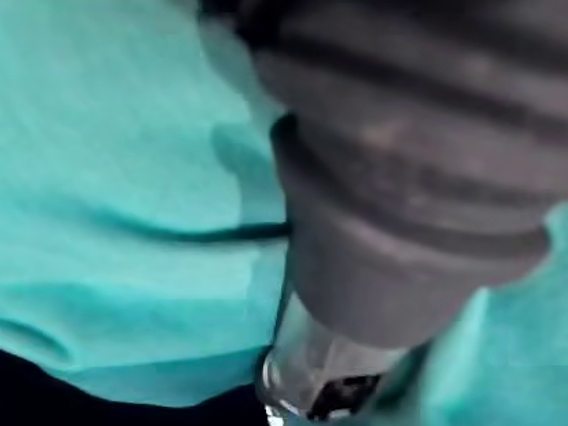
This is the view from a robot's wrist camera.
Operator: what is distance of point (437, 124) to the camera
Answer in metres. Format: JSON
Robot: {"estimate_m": 0.066}
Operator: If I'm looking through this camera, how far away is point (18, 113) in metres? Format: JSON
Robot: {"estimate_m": 0.085}
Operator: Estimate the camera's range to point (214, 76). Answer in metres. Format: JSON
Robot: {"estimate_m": 0.090}
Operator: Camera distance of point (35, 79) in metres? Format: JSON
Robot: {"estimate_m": 0.086}
